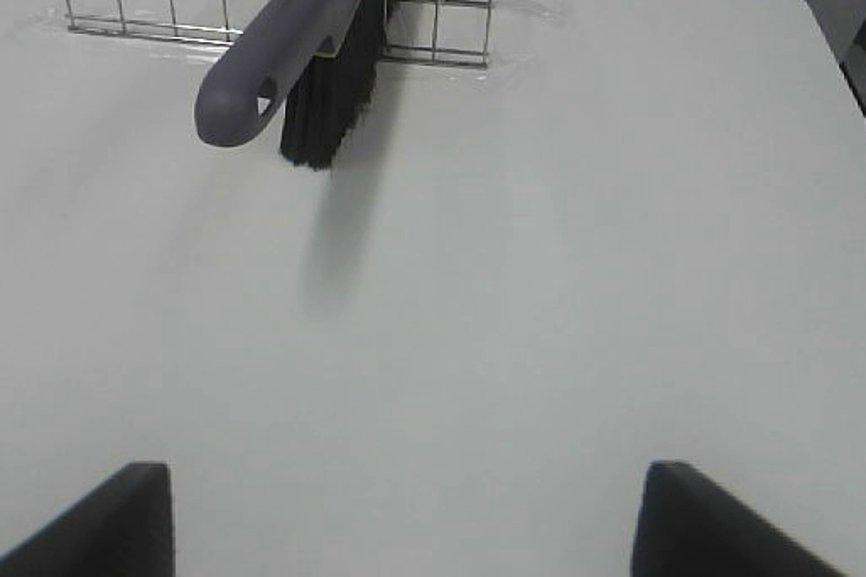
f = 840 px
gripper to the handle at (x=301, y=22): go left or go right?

Left.

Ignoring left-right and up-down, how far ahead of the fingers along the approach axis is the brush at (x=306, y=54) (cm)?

Approximately 28.1 centimetres.

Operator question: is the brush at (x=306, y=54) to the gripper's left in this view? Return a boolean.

True

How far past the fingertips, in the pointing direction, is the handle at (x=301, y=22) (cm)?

Approximately 27.8 centimetres.

